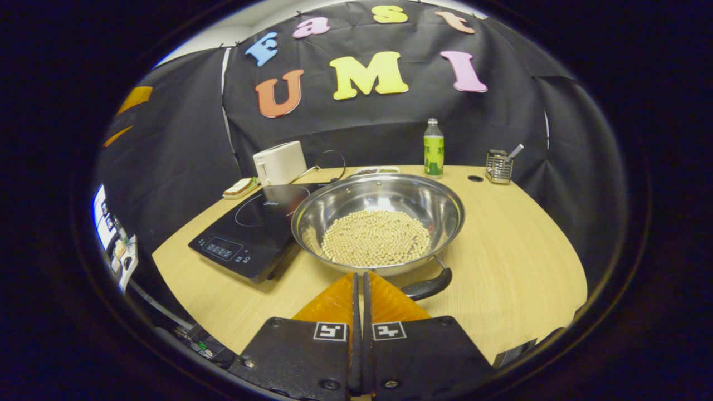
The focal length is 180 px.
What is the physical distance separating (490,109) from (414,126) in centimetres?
40.6

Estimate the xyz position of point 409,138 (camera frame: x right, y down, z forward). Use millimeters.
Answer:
(235, -340, 737)

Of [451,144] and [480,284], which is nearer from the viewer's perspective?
[480,284]

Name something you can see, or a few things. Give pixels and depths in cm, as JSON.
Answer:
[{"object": "small plate", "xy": [241, 189], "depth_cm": 59.4}, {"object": "black induction cooktop", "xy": [250, 225], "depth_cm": 31.2}, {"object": "green bottle", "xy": [434, 147], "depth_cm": 48.1}, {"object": "white toaster", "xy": [278, 162], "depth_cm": 57.9}, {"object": "steel pot", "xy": [389, 197], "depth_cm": 38.3}, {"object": "metal utensil holder", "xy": [498, 166], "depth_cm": 42.0}]

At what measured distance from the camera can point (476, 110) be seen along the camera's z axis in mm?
570

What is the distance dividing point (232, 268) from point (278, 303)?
8.9 centimetres

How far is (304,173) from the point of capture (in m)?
0.761

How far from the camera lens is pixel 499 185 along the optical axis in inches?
17.15

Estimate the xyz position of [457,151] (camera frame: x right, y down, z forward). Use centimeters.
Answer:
(46.1, -27.7, 70.4)

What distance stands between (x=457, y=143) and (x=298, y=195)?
716 millimetres

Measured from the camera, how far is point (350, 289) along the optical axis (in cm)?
11.8

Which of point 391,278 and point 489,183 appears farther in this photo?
point 489,183

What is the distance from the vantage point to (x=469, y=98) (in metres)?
0.549

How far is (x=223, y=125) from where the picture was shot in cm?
71.3

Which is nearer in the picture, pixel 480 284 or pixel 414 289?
pixel 414 289

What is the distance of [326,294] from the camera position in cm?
10.9

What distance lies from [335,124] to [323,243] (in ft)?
2.329

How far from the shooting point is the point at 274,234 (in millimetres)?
281
